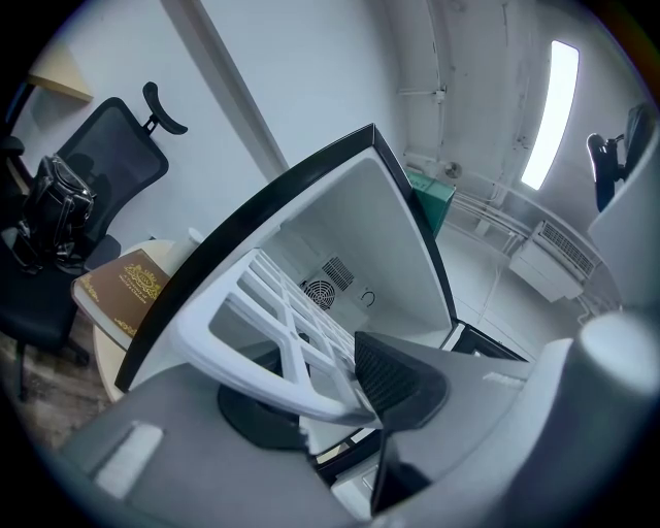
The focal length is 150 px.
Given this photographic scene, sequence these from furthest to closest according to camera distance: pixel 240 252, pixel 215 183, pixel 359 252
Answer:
pixel 215 183 > pixel 359 252 > pixel 240 252

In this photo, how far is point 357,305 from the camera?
41.2 cm

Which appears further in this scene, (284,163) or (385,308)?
(284,163)

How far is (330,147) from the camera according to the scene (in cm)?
12.0

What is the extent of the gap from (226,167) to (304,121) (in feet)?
1.99

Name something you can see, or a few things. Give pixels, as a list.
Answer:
- shelf [257,308]

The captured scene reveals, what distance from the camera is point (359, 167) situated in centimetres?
14.8

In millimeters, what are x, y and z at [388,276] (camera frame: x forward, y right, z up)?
(314, 118, -35)

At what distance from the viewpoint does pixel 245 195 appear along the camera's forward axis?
0.98 m

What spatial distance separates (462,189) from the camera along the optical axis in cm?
149.7

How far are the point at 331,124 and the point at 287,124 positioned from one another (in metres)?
0.37

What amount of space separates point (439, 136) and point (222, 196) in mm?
2117

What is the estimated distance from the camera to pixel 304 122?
0.85 metres

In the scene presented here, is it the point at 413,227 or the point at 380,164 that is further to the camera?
the point at 413,227

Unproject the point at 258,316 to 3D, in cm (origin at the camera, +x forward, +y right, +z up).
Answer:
(6.6, -3.4, -2.6)

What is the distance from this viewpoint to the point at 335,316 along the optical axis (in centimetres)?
38.9

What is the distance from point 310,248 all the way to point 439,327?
0.33 m

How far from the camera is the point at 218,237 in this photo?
0.10 metres
